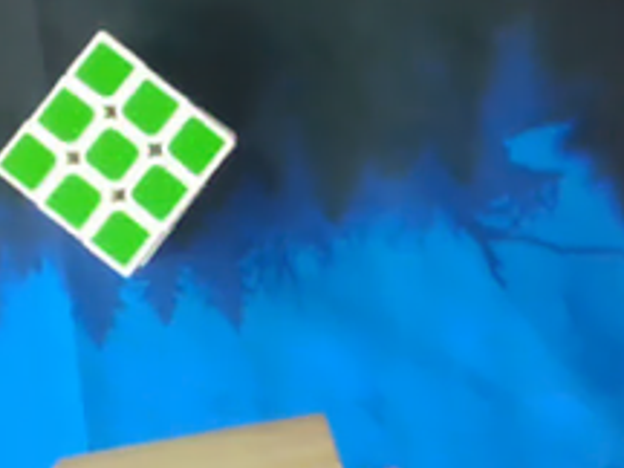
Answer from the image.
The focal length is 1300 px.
The camera sees the point at column 27, row 301 at a depth of forty-five centimetres.
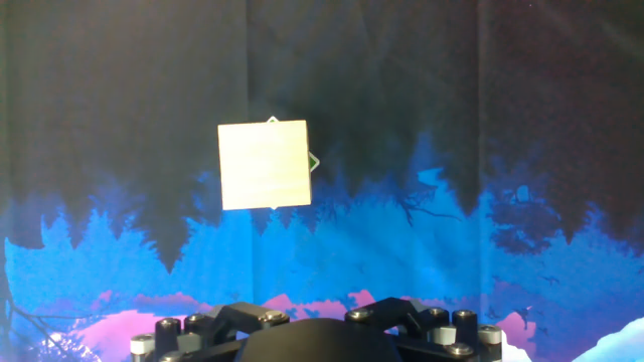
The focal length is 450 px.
The camera sees the point at column 138, row 214 at a depth of forty-two centimetres.
